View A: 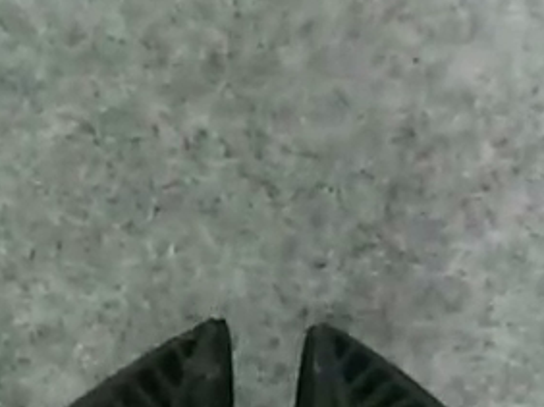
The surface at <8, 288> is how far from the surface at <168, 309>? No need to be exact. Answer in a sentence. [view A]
The distance is about 1 in.
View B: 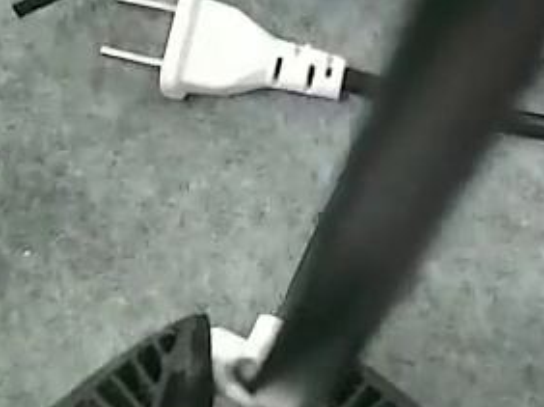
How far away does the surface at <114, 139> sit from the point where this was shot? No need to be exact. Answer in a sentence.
That's 7 in.
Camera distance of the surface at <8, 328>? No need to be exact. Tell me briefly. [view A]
Close to 5 in.
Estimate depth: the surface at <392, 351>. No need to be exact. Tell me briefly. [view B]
About 7 in from the camera.
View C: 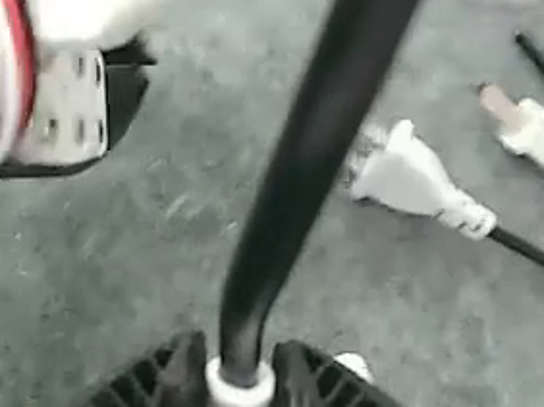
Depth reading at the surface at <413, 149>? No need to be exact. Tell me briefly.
9 in.
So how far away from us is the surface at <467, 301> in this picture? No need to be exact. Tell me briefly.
About 9 in.
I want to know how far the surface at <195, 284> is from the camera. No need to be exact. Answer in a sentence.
The camera is 9 in from the surface at <195, 284>.
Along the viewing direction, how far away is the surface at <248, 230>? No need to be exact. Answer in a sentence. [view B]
The depth is 7 in.
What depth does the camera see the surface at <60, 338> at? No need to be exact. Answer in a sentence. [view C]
The surface at <60, 338> sits about 8 in away.
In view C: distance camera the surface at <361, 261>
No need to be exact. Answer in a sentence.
The surface at <361, 261> sits about 9 in away.
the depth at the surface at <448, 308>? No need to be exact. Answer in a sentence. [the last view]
It's about 9 in away.
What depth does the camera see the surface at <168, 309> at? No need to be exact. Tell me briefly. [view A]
About 5 in.
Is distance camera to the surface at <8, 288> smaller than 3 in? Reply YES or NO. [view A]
NO
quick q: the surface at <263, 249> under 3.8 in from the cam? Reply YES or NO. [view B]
NO
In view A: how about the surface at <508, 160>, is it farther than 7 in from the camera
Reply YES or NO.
NO
